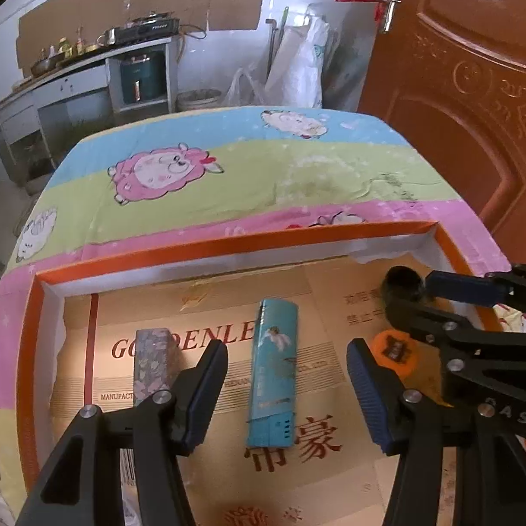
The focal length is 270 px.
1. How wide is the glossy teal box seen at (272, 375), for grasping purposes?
22 mm
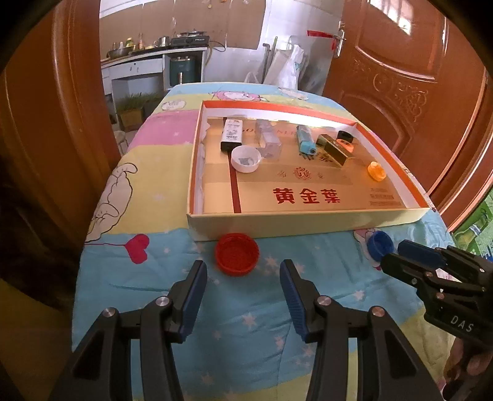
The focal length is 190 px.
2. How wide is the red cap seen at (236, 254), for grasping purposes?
32 mm
